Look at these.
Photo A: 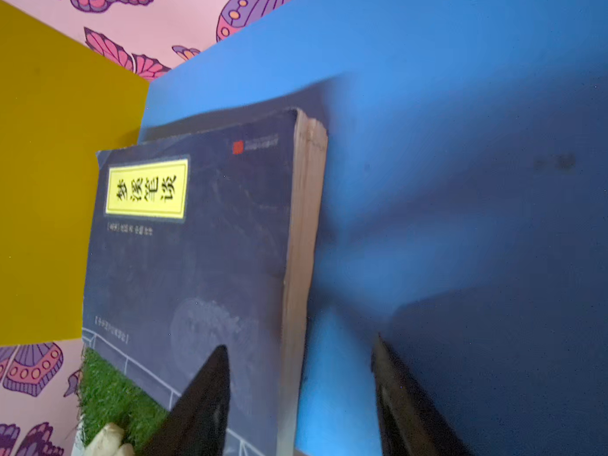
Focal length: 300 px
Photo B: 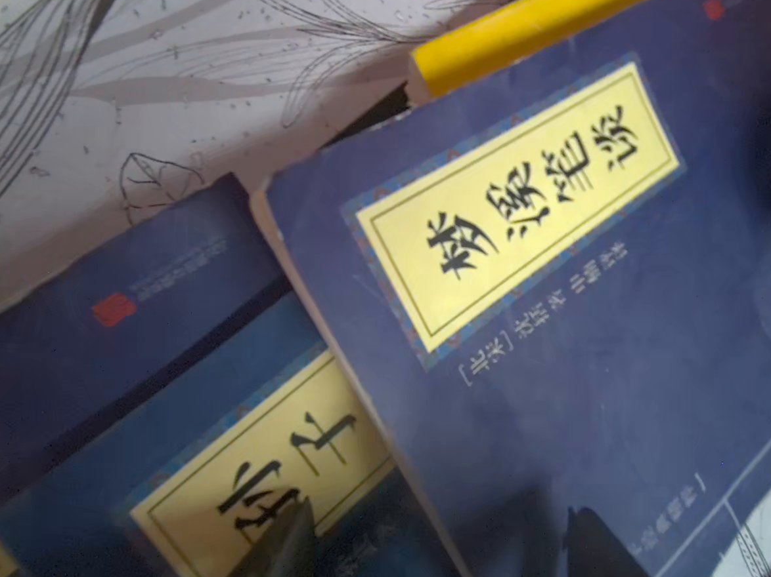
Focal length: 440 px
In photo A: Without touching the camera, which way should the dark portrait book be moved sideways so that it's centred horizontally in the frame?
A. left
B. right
B. right
